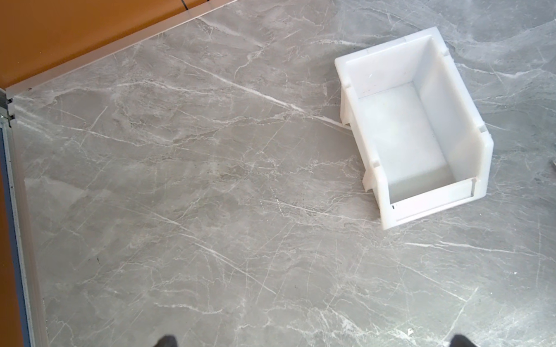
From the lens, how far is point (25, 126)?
480 millimetres

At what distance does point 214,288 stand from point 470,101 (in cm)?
34.8

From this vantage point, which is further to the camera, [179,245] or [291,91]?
[291,91]

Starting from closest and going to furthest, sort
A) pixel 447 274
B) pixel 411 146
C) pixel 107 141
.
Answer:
pixel 447 274
pixel 411 146
pixel 107 141

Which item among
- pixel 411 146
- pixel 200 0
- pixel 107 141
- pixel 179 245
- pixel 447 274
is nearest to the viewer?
pixel 447 274

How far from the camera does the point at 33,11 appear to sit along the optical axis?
45.3cm

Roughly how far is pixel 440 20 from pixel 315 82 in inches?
7.93

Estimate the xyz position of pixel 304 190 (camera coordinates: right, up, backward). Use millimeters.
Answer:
(36, -21, -355)

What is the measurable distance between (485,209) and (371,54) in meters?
0.22

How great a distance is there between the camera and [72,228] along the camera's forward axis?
1.343 ft

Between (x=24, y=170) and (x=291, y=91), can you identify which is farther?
(x=24, y=170)

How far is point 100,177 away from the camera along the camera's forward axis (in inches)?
16.73

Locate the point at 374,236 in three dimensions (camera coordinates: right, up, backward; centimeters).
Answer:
(11.7, -7.1, -31.8)

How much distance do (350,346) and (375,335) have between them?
2.9cm

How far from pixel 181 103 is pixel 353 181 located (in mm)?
270

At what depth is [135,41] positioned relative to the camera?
490 mm

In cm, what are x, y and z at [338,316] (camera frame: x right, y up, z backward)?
(7.0, -15.3, -30.0)

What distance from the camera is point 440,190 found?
27.2 cm

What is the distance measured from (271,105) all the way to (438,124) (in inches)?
8.76

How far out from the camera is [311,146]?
1.218ft

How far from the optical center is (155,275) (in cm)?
36.4

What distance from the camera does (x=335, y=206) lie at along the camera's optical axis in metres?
0.34

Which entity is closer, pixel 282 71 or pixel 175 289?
pixel 175 289
